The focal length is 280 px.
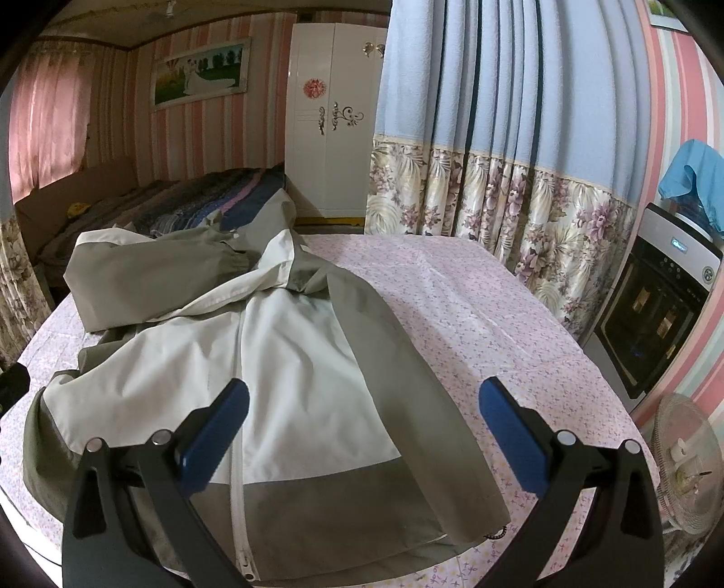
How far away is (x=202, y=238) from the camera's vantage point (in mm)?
485

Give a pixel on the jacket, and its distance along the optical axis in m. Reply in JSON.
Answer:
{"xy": [281, 362], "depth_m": 0.267}

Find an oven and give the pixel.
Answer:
[656,308]

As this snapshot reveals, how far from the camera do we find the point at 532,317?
400 mm

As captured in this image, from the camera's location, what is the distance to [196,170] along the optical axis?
2.640m

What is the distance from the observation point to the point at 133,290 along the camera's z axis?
272 millimetres

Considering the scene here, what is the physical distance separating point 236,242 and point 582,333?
1166 mm

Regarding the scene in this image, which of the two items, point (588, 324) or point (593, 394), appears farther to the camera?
point (588, 324)

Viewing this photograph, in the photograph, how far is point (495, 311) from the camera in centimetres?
41.1

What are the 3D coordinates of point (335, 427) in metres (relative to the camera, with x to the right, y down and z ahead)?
(-0.025, 0.117, 0.230)

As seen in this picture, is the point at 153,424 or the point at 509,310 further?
the point at 509,310

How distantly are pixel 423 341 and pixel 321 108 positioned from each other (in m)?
2.527

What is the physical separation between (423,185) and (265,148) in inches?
110.06

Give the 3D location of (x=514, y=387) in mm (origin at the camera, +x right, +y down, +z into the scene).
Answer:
(176, 105, 277)

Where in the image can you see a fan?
(683, 457)

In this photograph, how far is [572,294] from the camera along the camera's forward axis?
0.663m

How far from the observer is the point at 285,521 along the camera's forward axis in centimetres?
15.2

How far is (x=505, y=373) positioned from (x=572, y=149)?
708 mm

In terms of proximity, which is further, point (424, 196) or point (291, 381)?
point (424, 196)

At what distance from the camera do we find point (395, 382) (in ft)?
0.641
